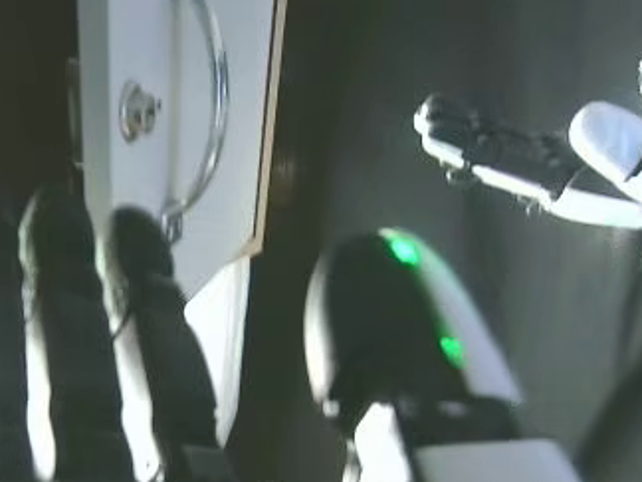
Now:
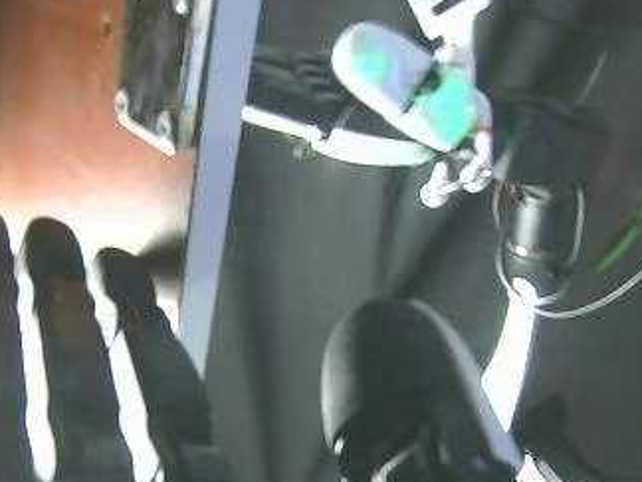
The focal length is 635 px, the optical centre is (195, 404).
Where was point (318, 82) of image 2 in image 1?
[553, 152]
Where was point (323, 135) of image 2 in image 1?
[554, 196]
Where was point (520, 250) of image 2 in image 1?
out of view
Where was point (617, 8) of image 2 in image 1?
out of view
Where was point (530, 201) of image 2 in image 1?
out of view
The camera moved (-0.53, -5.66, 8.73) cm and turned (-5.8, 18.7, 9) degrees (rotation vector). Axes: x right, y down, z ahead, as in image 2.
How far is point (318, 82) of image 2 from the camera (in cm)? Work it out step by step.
Same point in image 1: (553, 152)
Lens distortion: too large to triangulate
Estimated depth ≈ 42.4 cm
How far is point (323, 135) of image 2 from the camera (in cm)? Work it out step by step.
Same point in image 1: (554, 196)
Lens distortion: too large to triangulate
Estimated depth ≈ 43.1 cm
